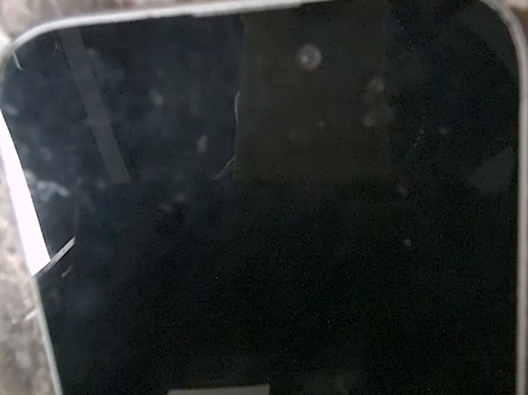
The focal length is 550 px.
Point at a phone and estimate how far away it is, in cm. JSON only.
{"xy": [264, 159], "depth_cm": 8.2}
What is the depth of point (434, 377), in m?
0.09
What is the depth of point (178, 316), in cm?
8.6
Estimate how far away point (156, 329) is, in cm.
8.6
